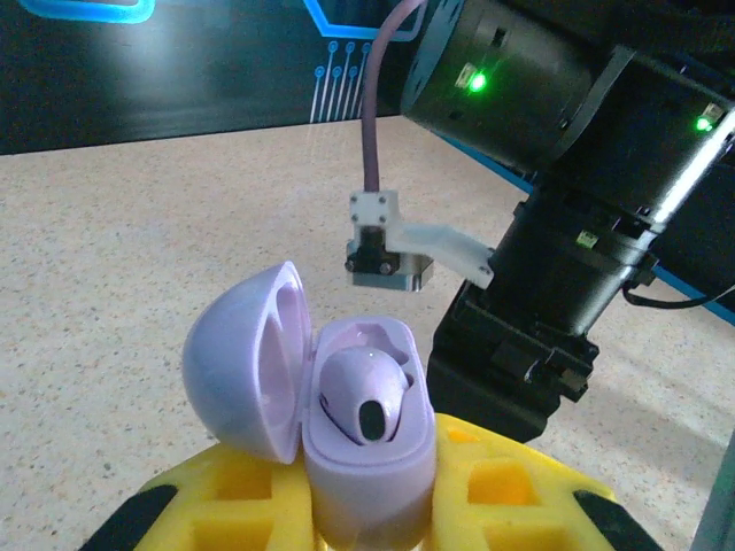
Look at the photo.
> Edge to edge, how wide is the earbud @ (363, 383)?
12mm
> Give me the direct distance from the lavender plastic case @ (254, 361) to the earbud @ (363, 383).
15mm
